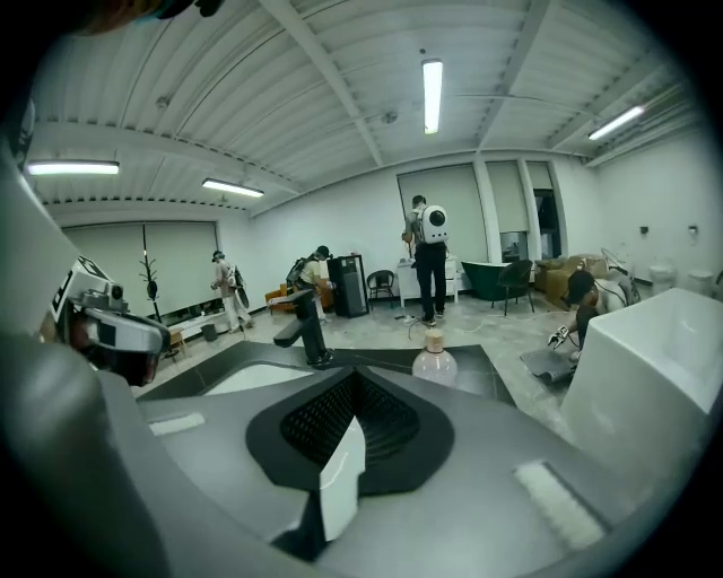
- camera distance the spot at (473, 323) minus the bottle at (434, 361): 1.62 m
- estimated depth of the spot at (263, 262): 4.30 m
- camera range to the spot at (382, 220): 3.25 m
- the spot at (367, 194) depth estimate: 3.22 m
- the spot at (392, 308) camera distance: 2.93 m
